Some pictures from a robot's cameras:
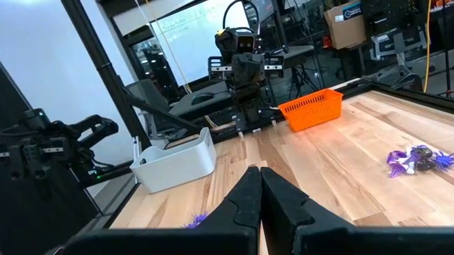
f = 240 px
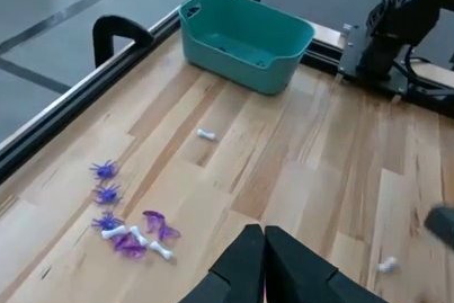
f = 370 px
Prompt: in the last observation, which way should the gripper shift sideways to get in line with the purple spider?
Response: left

